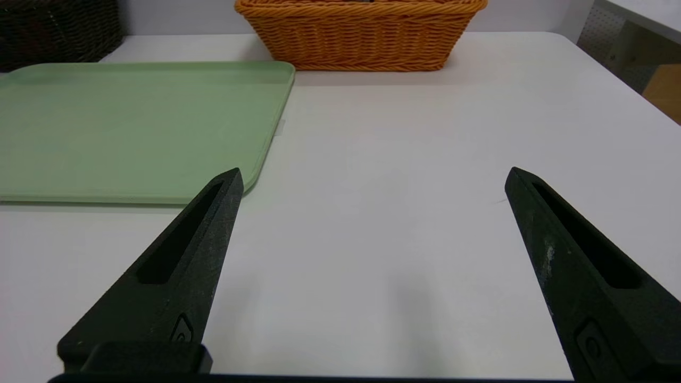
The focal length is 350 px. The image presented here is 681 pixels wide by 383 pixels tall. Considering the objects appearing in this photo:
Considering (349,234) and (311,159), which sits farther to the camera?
(311,159)

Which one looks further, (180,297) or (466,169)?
(466,169)

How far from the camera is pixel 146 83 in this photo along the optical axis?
0.438 m

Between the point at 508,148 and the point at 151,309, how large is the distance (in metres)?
0.321

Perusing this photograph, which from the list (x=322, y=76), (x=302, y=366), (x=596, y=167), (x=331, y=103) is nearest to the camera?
(x=302, y=366)

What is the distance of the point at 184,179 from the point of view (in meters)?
0.293

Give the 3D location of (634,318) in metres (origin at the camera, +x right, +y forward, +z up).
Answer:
(0.055, 0.064, -0.023)

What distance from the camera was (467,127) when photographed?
34.5 centimetres

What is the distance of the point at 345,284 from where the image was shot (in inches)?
8.42

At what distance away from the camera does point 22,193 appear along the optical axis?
0.911 ft

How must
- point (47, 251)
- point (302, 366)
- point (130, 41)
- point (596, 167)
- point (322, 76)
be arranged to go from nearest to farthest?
point (302, 366) → point (47, 251) → point (596, 167) → point (322, 76) → point (130, 41)

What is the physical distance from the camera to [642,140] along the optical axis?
0.322 metres

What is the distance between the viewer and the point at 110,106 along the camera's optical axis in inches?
15.49

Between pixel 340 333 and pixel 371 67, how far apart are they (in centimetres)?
35.5

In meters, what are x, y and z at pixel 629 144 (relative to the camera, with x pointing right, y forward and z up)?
(0.265, 0.317, 0.045)

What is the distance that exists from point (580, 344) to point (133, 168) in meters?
0.337

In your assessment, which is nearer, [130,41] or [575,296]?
[575,296]

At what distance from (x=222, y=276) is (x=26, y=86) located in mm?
435

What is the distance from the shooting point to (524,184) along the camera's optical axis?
0.106 meters

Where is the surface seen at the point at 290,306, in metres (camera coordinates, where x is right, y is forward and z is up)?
(-0.031, 0.204, -0.067)

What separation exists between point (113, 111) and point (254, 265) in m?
0.289

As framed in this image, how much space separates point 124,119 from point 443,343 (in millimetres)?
380

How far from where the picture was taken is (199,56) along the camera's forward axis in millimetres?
513
